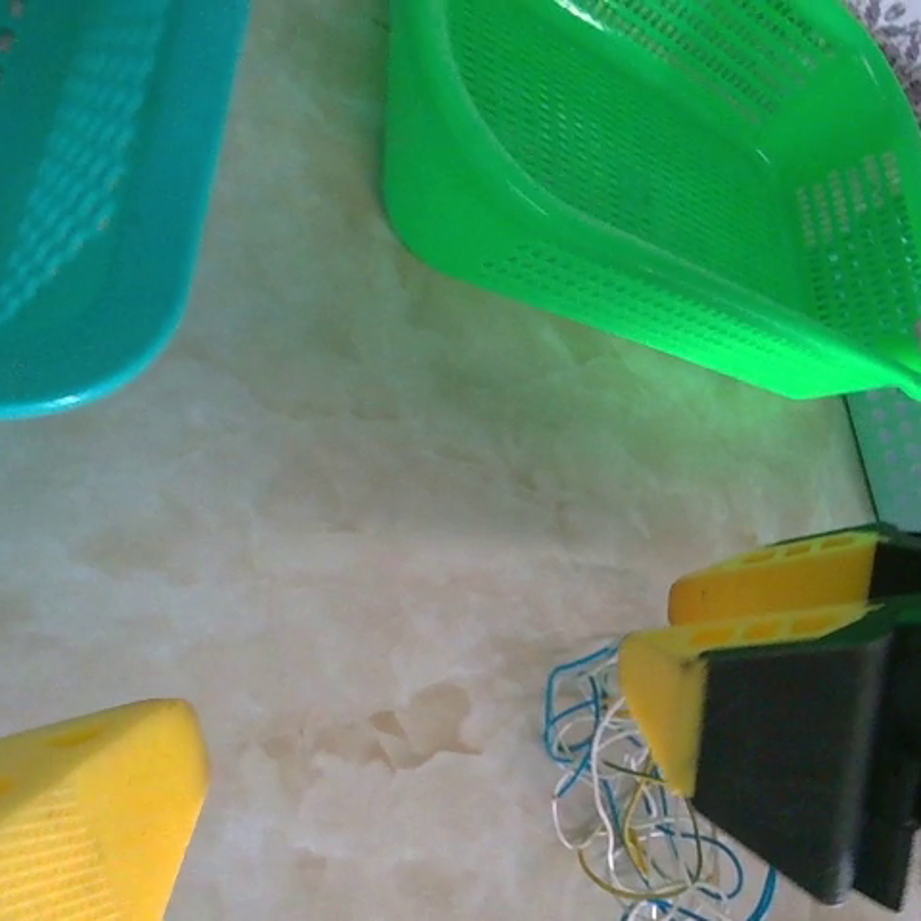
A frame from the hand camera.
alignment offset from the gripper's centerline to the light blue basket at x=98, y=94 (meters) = left: 0.127; up: 0.074
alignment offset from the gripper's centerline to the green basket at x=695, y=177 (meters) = right: 0.073; up: 0.027
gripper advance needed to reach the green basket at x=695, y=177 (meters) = 0.441
